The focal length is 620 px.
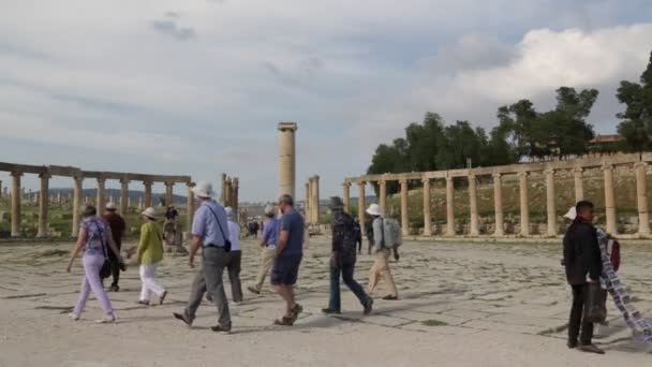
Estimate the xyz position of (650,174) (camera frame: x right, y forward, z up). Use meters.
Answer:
(26.45, 50.34, 0.74)

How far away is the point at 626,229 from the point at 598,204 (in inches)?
347

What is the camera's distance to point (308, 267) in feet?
59.0

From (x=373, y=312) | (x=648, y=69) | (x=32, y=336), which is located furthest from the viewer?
(x=648, y=69)

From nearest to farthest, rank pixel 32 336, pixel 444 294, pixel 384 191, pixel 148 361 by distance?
pixel 148 361
pixel 32 336
pixel 444 294
pixel 384 191

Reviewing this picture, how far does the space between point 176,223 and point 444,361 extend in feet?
62.4

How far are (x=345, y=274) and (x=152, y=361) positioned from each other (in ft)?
11.8

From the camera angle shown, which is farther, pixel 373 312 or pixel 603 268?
pixel 373 312

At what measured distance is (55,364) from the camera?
20.2 ft

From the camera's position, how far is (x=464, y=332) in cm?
819

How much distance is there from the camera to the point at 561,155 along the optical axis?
240ft

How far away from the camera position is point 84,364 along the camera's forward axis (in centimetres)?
617

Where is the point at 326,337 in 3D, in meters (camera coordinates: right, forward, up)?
(0.01, 7.83, -1.95)

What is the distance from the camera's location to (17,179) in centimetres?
3575

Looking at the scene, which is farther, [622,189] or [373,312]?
[622,189]

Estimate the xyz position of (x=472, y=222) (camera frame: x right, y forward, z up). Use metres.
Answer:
(9.07, 38.25, -2.42)

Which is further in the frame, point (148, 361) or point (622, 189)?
point (622, 189)

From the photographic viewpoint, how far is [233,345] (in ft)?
23.7

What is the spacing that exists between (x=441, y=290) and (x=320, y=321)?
445 cm

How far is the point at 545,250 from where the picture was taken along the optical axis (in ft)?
87.8

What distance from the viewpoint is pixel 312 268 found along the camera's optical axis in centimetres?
1759

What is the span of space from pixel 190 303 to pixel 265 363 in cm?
209

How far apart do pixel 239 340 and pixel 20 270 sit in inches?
460
